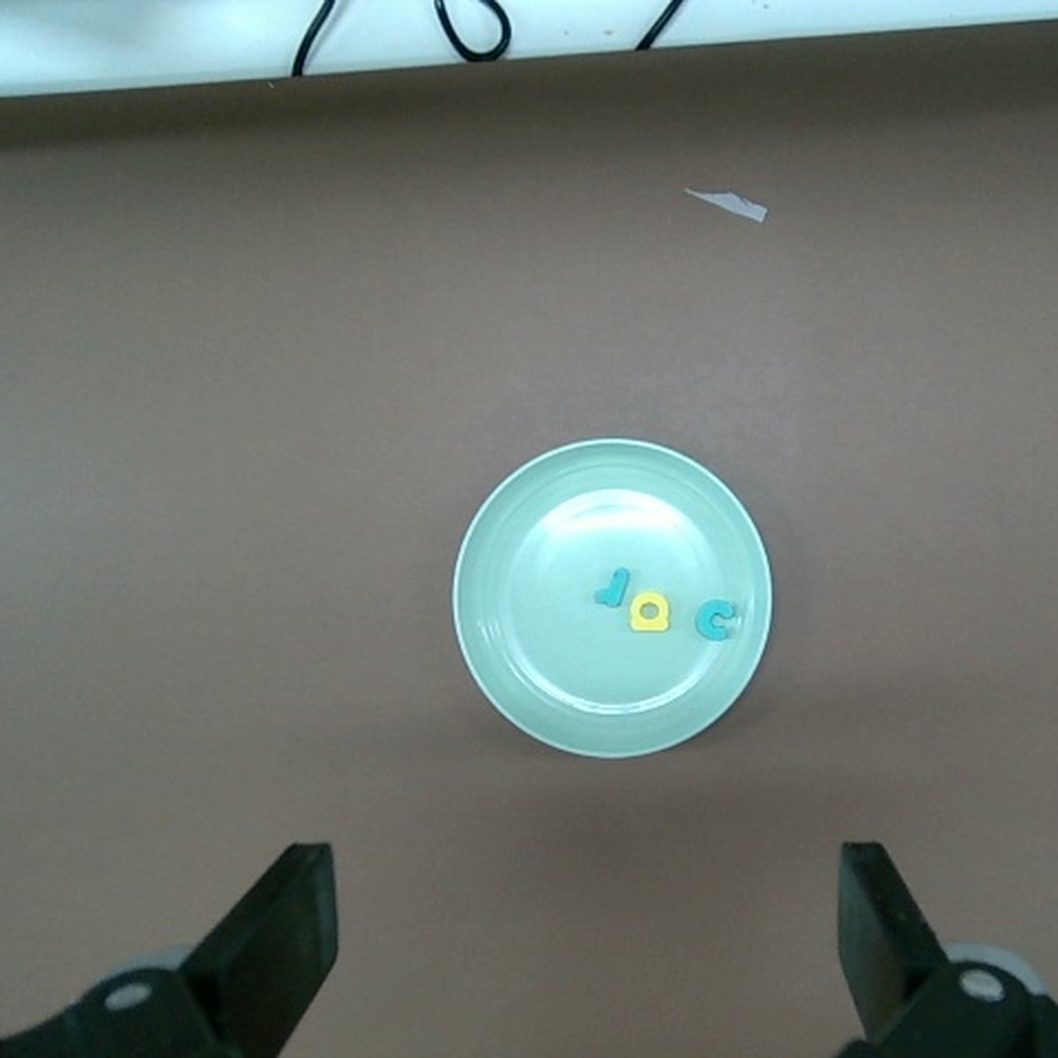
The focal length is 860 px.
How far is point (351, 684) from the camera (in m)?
0.558
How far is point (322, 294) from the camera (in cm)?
56.3
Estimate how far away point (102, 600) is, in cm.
56.5
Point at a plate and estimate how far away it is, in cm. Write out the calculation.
Pixel: (616, 594)
Endpoints: (499, 485), (724, 709)
Apparent size = sqrt((724 - 499)^2 + (709 - 485)^2) = 317 px
True size ≈ 19.7 cm
Depth = focal length * true size / apparent size = 860 * 19.7 / 317 = 53.4 cm
